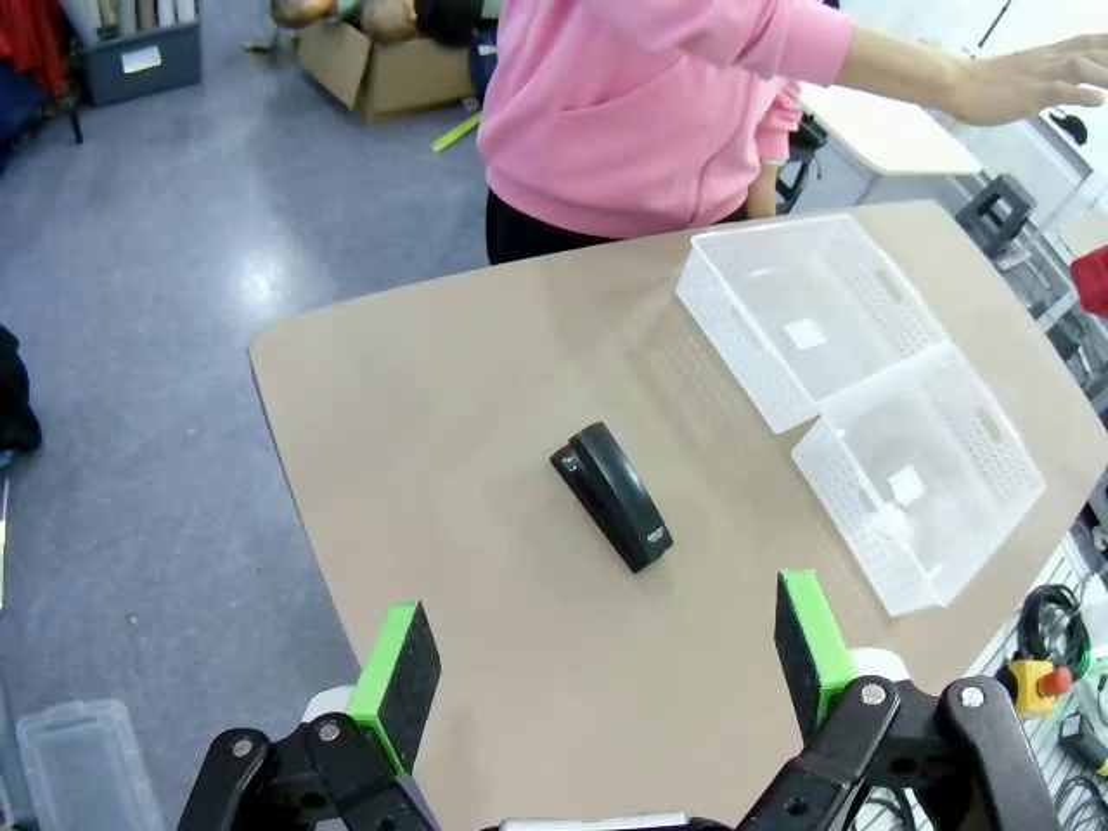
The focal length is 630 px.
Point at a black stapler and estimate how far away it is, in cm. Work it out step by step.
Location: (591, 463)
Endpoints: (574, 438), (660, 555)
Apparent size = √((660 - 574)² + (555 - 438)²) = 145 px
Actual size ≈ 11.1 cm
Depth = focal length × actual size / apparent size = 630 × 11.1 / 145 = 48.2 cm
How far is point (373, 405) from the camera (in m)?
0.503
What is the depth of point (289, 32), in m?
2.277
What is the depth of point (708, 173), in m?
0.703
